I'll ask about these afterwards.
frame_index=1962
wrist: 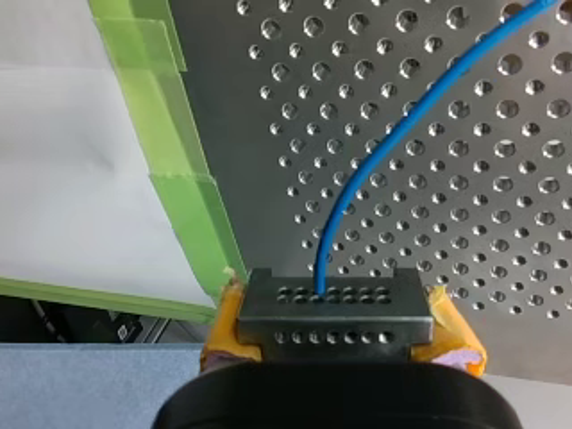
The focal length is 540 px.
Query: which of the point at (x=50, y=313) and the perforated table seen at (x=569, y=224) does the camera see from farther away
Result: the point at (x=50, y=313)
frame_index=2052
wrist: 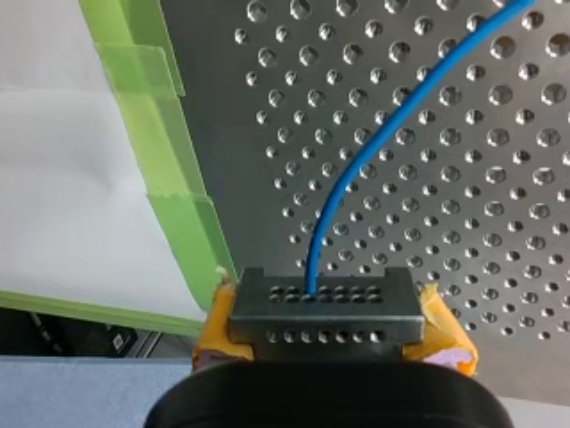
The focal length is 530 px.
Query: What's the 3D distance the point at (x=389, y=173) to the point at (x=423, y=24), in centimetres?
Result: 7.6 cm
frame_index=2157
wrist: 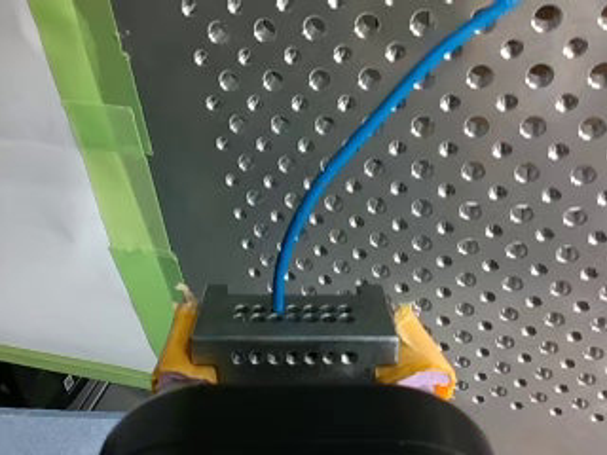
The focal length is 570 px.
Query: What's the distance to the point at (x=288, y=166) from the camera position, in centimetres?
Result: 26.5 cm
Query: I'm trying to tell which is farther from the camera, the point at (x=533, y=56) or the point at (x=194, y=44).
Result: the point at (x=194, y=44)
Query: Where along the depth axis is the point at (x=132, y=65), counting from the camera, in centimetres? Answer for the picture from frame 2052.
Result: 27.6 cm
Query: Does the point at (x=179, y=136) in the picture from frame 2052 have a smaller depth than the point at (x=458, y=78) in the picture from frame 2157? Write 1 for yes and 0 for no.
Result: 0
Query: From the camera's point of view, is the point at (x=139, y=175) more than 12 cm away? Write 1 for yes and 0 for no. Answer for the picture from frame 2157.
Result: 1
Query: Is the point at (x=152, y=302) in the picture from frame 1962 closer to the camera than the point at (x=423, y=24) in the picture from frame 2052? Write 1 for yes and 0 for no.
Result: 0
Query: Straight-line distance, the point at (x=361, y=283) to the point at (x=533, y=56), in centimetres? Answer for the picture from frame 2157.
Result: 13.9 cm
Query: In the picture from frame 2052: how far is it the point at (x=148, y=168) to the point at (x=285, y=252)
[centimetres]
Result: 9.5 cm
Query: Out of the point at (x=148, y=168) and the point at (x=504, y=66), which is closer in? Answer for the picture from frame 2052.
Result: the point at (x=504, y=66)
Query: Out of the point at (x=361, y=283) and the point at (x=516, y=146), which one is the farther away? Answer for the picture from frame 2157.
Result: the point at (x=361, y=283)
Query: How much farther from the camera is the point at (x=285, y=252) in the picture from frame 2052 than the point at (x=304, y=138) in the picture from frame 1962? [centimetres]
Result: 5.3 cm
